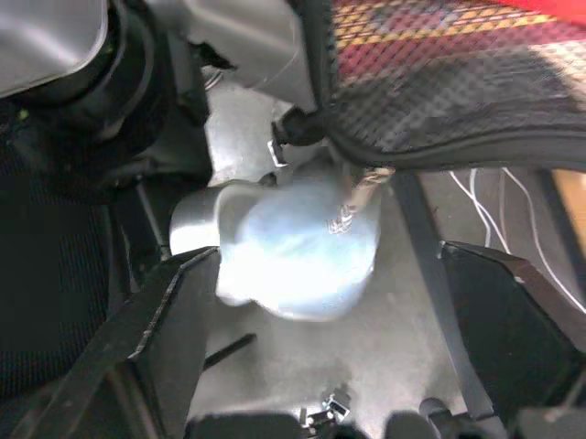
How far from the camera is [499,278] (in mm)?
81

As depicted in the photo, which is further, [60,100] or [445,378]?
[445,378]

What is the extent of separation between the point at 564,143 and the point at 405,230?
0.718m

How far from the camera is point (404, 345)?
0.809 m

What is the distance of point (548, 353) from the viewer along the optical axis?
6.6 cm

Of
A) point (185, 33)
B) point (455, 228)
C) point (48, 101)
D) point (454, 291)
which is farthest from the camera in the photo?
point (455, 228)

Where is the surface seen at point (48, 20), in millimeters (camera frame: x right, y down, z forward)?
(-96, -80, 143)

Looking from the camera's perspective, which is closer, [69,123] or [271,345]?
[69,123]

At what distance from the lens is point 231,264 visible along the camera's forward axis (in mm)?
255

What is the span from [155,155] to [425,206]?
674 millimetres

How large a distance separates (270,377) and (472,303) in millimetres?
841

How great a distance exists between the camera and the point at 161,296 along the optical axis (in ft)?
0.239

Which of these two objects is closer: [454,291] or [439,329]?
[454,291]

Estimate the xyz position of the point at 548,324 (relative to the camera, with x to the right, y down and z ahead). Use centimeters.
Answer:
(4.8, 1.9, 6.6)

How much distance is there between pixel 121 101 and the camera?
0.700 feet

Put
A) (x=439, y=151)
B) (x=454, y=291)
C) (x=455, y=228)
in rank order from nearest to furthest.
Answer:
1. (x=454, y=291)
2. (x=439, y=151)
3. (x=455, y=228)

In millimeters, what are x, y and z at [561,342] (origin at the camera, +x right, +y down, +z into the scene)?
(48, 22, 63)

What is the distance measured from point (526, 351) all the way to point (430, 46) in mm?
125

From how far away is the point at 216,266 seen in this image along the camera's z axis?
4.32 inches

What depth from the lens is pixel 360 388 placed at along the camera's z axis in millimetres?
819

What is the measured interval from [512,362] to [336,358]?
815 mm

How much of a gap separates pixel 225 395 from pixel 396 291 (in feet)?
1.548

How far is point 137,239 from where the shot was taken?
0.261 m
